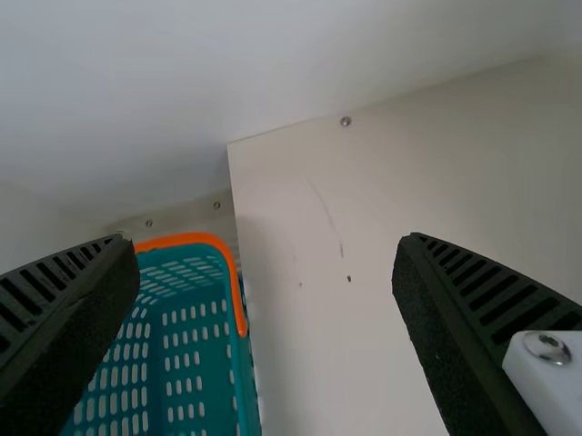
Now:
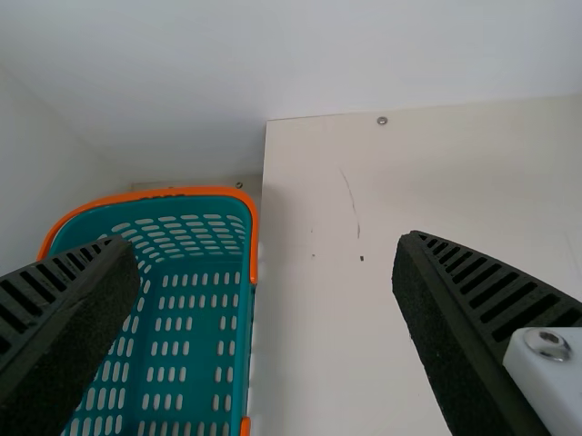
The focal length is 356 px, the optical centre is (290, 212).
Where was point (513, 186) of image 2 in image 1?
[491, 172]
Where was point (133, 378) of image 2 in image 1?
[154, 423]
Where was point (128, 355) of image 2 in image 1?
[144, 404]
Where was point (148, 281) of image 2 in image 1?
[148, 324]
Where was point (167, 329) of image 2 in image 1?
[177, 367]
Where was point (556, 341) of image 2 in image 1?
on the gripper
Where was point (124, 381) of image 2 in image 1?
[145, 429]
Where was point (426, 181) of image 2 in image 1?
[402, 182]
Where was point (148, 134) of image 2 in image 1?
[109, 180]
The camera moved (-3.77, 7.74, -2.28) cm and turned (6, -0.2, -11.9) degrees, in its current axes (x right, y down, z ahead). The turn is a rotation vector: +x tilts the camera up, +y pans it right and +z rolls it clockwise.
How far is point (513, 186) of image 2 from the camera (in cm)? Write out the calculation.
Same point in image 1: (491, 172)
Lens distortion: small
Without the rotation = (491, 172) rotated by (-6, 0.2, 11.9) degrees = (493, 252)
Shift in y = 252 - 186 = 66 px
Pixels from centre = 252 - 212 = 40 px
Depth = (focal length * move down - pixels from centre * move ahead) / shift = (356 * 7.74 - 40 * (-2.28)) / 66 = (2755.44 - (-91.2)) / 66 = 2846.64 / 66 = 43.1 cm
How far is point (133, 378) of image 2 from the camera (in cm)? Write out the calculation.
Same point in image 1: (154, 423)
Lens distortion: small
Without the rotation = (154, 423) rotated by (-6, 0.2, 11.9) degrees = (99, 440)
Shift in y = 440 - 378 = 62 px
Pixels from centre = 440 - 212 = 228 px
Depth = (focal length * move down - pixels from centre * move ahead) / shift = (356 * 7.74 - 228 * (-2.28)) / 62 = (2755.44 - (-519.84)) / 62 = 3275.28 / 62 = 52.8 cm
